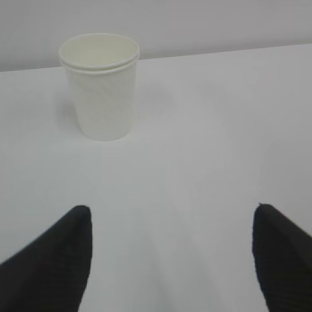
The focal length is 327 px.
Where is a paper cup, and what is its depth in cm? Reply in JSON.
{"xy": [101, 84], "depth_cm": 28.5}
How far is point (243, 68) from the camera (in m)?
0.483
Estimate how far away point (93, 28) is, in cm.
45.6
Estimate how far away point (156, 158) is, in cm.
32.1
